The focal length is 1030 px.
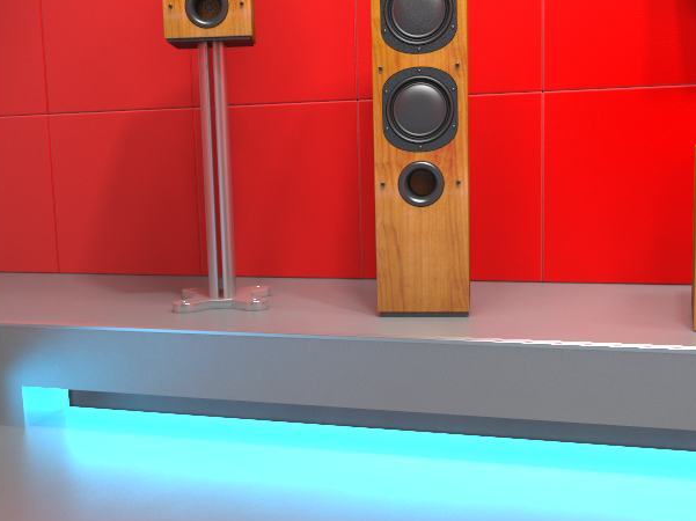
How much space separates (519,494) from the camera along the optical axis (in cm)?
189

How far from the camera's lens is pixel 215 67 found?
7.95ft

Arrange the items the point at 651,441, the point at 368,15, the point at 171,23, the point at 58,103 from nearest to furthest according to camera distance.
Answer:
the point at 651,441 → the point at 171,23 → the point at 368,15 → the point at 58,103

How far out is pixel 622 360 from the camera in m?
1.95

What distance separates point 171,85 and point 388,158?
1.00 meters

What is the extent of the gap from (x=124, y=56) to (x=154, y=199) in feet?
1.43

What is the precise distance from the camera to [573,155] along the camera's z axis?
2.70 meters

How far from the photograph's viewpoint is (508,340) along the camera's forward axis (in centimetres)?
202

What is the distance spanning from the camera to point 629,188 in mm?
2673

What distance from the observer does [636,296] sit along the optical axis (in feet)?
8.23

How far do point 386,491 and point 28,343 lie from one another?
0.95 meters

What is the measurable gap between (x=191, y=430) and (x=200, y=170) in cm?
95

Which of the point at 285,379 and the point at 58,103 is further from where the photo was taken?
the point at 58,103

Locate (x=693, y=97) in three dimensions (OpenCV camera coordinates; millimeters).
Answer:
(848, -400, 2602)

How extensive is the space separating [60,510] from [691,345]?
121 centimetres

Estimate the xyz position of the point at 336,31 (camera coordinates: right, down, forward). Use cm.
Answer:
(-3, -63, 285)

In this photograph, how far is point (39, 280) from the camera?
3.06m

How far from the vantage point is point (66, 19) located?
3088 millimetres

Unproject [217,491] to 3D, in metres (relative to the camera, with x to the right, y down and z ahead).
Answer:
(-0.25, 0.44, 1.93)

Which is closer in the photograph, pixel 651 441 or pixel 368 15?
pixel 651 441

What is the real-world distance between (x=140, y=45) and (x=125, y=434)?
4.15 feet

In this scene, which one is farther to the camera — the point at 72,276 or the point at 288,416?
the point at 72,276

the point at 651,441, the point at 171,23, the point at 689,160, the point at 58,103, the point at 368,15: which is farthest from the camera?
the point at 58,103
